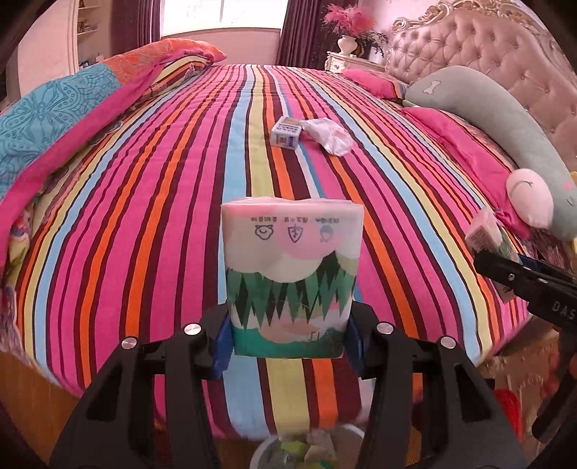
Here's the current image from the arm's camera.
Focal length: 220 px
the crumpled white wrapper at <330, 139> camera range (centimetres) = 35
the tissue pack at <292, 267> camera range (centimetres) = 8
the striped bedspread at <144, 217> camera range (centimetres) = 24
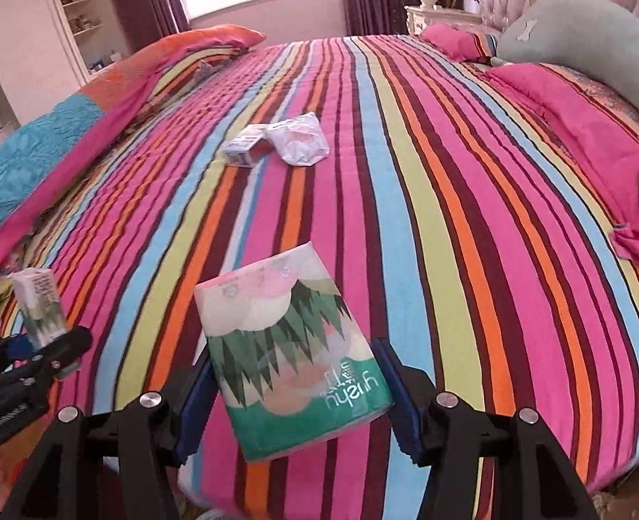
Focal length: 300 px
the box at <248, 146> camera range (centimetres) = 38
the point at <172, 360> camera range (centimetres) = 22
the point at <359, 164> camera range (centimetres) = 36
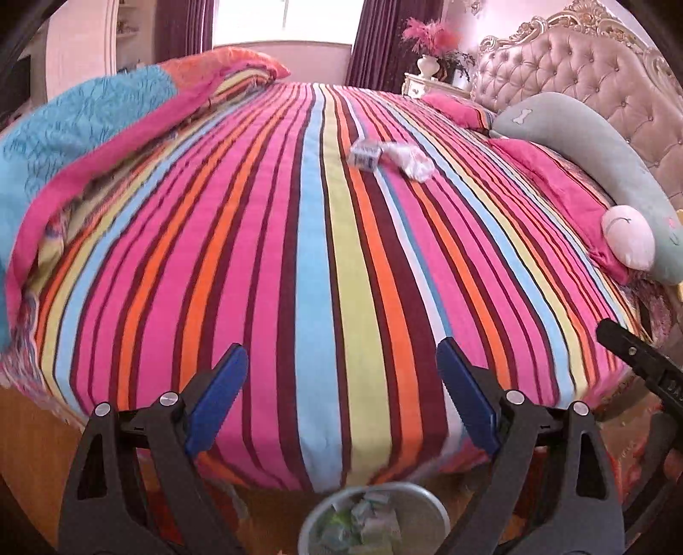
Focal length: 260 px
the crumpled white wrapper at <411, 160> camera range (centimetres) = 38
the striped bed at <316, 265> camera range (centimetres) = 26
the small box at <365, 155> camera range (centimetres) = 39
